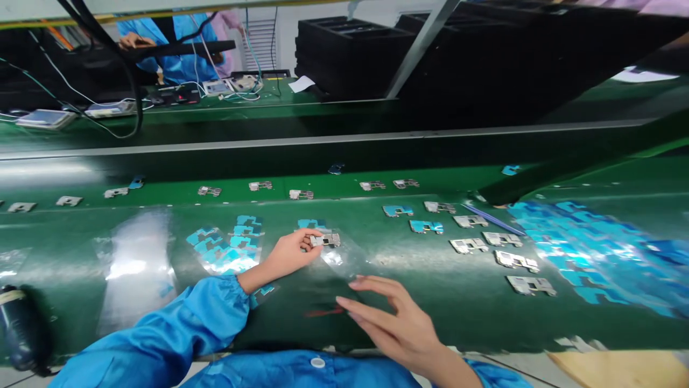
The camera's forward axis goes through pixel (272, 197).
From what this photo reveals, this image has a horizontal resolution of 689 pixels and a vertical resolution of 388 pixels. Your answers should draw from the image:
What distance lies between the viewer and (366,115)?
85.1 cm

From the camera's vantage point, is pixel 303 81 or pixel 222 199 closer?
pixel 222 199

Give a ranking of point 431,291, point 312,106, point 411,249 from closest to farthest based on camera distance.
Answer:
point 431,291
point 411,249
point 312,106

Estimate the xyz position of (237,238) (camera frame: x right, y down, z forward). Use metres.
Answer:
(-0.086, 0.134, 0.417)

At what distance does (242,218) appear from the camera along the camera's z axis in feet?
1.47

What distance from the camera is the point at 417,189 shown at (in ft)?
1.62

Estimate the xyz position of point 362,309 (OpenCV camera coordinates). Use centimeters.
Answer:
(10.7, 17.7, 20.5)

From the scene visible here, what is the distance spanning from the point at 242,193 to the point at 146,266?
1.051ft

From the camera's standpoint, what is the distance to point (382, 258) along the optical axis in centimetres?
37.3

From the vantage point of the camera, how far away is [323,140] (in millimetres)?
688

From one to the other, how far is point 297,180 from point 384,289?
38.7cm

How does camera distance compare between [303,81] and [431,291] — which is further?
[303,81]

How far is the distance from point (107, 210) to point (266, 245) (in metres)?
0.48

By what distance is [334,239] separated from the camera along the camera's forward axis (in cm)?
37.5

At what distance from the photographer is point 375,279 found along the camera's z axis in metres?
0.23

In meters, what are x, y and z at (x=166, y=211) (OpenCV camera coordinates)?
(-0.297, 0.051, 0.475)

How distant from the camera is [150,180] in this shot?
2.566 ft

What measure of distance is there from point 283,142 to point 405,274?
0.71 m

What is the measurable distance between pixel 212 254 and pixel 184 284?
92 mm

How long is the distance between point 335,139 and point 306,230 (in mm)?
547

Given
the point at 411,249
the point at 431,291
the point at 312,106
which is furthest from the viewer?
the point at 312,106

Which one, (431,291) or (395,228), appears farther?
(395,228)

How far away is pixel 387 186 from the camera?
503mm
